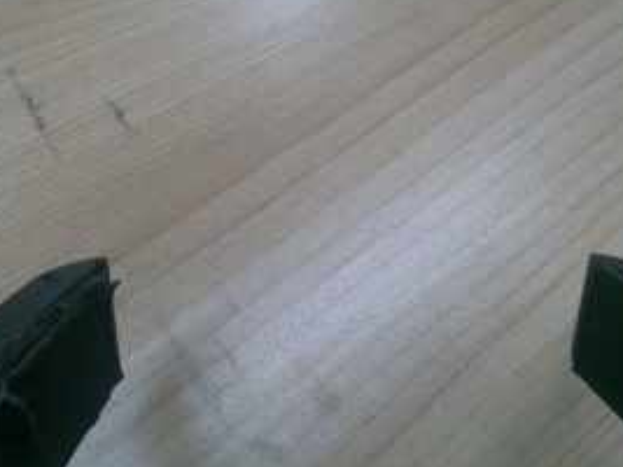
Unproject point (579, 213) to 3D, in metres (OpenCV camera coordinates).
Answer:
(0.071, -0.005, 0.137)

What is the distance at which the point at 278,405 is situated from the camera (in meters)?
0.112

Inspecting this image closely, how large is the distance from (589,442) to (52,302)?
0.362 feet

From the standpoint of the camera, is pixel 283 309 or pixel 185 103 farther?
pixel 185 103

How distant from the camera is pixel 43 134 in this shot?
14.7cm

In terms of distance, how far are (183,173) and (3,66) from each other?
0.075 m

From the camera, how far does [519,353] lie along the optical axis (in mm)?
119

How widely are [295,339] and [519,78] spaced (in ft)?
0.349

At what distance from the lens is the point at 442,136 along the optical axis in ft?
0.484

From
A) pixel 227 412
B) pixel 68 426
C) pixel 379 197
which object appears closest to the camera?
pixel 68 426

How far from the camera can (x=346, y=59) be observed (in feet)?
0.529

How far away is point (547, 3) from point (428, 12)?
4.0 cm

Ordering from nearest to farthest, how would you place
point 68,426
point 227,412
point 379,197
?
point 68,426, point 227,412, point 379,197

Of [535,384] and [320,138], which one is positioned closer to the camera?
[535,384]

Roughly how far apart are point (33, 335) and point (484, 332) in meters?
0.096

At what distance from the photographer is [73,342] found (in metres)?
0.074

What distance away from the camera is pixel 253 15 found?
0.170 meters

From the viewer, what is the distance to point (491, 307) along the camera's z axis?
12.4cm

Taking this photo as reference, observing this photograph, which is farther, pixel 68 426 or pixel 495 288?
pixel 495 288

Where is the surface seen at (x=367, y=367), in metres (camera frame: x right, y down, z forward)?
(0.013, 0.031, 0.117)

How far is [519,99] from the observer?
0.507ft

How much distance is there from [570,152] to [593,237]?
0.087 feet

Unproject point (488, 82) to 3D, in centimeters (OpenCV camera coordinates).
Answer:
(5.4, -4.6, 15.7)
